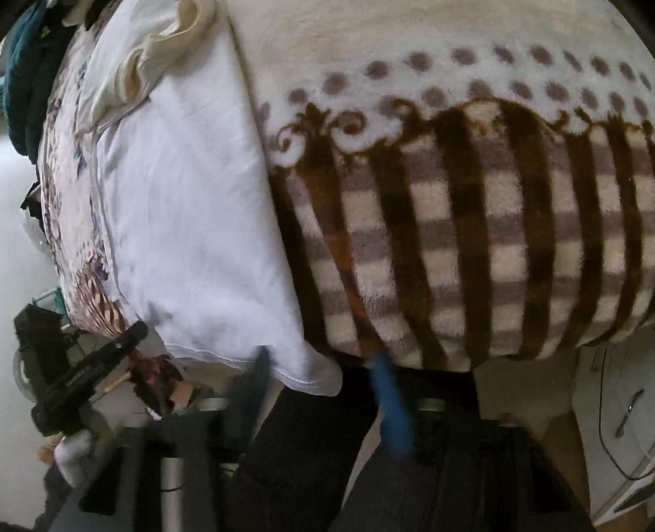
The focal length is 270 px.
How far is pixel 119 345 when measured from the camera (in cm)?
21.3

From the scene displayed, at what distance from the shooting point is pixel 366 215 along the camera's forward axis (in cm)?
18.8

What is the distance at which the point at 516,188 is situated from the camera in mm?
141

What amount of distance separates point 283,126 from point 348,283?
0.451 feet

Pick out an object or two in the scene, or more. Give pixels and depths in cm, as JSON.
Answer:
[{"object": "blanket", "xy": [477, 249], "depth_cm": 16.4}]

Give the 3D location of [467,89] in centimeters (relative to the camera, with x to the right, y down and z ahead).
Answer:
(9.4, -12.0, 13.3)

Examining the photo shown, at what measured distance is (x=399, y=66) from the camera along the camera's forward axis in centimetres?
14.5

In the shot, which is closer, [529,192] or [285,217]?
[529,192]

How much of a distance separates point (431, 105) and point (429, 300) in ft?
0.46

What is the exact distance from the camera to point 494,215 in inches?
6.00

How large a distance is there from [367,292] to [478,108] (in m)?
0.16

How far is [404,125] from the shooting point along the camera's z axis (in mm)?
159

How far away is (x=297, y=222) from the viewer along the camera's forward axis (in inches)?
8.35

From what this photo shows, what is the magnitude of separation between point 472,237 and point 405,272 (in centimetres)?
5.6

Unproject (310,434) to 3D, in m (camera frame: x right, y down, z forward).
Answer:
(-0.023, 0.238, 0.324)

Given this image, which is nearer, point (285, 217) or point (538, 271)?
point (538, 271)

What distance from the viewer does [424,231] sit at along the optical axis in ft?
0.58

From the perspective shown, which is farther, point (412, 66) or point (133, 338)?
point (133, 338)
